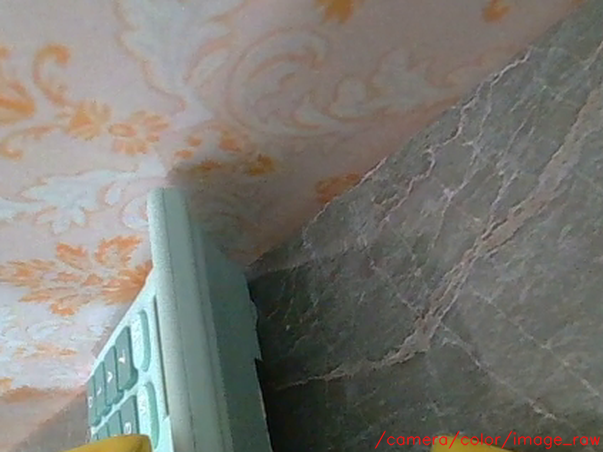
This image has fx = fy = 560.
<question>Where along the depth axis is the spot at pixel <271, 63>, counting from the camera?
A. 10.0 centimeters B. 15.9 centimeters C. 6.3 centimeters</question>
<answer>A</answer>
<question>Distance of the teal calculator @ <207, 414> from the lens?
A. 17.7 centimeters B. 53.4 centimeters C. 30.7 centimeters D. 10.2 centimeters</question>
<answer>D</answer>
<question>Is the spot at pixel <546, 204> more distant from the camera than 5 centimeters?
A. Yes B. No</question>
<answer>A</answer>
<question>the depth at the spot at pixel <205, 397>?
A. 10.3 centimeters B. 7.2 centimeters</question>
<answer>A</answer>
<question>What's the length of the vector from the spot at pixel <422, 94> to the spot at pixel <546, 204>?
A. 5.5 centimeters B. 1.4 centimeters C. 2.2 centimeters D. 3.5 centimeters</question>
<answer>D</answer>
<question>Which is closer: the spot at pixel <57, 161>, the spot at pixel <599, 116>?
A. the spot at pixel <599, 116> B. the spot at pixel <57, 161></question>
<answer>A</answer>
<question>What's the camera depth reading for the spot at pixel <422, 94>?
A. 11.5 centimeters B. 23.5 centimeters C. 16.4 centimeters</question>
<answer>A</answer>
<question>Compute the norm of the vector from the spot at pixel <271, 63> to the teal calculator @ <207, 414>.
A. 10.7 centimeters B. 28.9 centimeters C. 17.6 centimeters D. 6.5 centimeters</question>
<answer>D</answer>
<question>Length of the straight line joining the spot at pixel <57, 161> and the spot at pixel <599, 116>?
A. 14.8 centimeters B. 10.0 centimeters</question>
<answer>B</answer>
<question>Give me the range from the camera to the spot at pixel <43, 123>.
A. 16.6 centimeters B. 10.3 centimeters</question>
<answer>B</answer>
